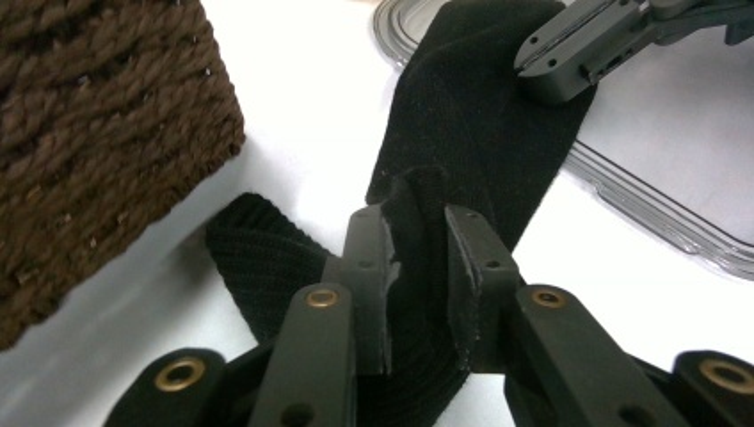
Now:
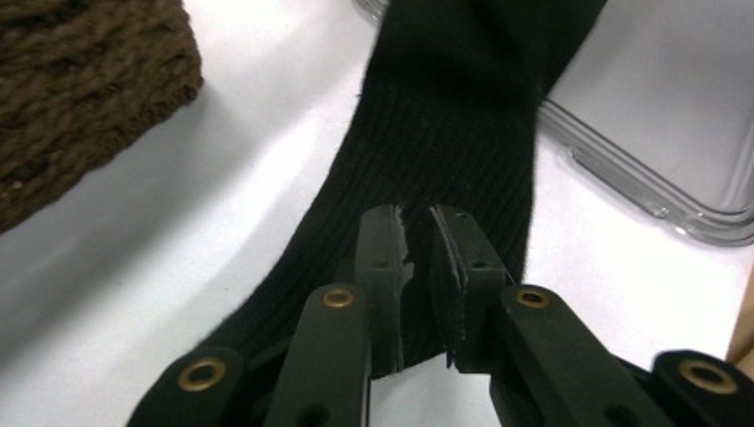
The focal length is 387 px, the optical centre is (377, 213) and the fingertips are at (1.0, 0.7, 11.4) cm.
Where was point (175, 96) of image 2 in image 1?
[221, 154]
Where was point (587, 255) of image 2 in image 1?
[611, 281]
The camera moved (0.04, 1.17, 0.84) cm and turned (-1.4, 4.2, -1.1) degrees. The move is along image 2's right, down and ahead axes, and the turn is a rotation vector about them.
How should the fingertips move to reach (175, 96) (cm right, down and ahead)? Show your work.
In image 1: (221, 154)
Lens distortion: small
Without the rotation = (221, 154) rotated by (1.4, -4.2, 1.1) degrees = (188, 139)
Parallax in y = 139 - 96 = 43 px
Pixels from centre = 139 - 213 = -74 px
Depth = (focal length * move down - pixels from centre * move ahead) / parallax = (387 * 1.17 - (-74) * 0.84) / 43 = (452.79 - (-62.16)) / 43 = 514.95 / 43 = 12.0 cm
Right of the camera = (x - centre x) * depth / focal length = (175 - 377) * 12.0 / 387 = -6.3 cm
Down from the camera = (y - centre y) * depth / focal length = (96 - 213) * 12.0 / 387 = -3.6 cm
Offset = (right, down, depth) - fingertips = (-6.3, -3.6, 12.0) - (1.0, 0.7, 11.4) = (-7.3, -4.3, 0.6) cm
Would the fingertips close on that exact spot? no
